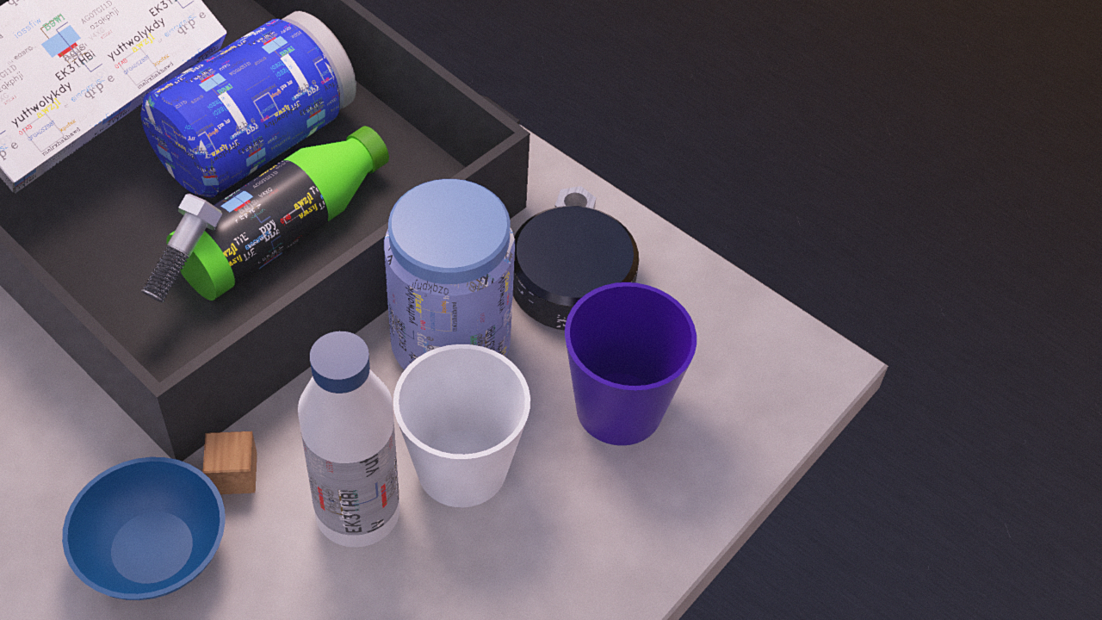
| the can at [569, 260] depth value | 0.963 m |
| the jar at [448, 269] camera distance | 0.845 m |
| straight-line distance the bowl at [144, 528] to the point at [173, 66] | 0.312 m |
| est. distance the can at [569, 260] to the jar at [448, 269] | 0.138 m |
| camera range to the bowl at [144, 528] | 0.867 m |
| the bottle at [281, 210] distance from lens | 0.960 m |
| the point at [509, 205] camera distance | 1.013 m |
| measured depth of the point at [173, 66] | 0.983 m |
